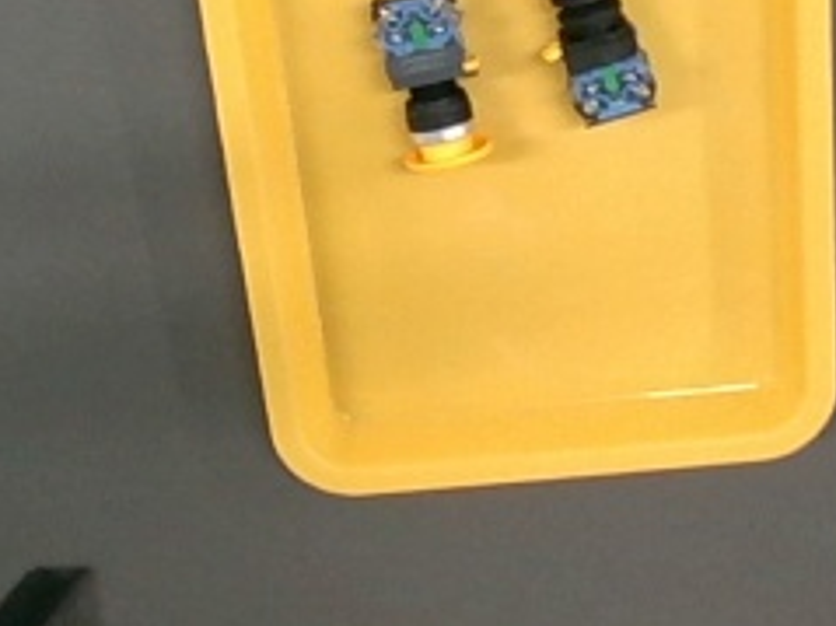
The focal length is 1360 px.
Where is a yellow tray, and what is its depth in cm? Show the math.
Pixel: (596, 299)
Edges: (222, 139), (829, 88)
Span in the image = √((829 - 222)² + (139 - 88)²) = 609 px
Actual span ≈ 26.4 cm
Depth = focal length · actual span / span in the image = 1360 · 26.4 / 609 = 59.0 cm
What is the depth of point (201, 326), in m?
0.646
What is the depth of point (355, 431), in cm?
65.2
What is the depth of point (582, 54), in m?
0.576
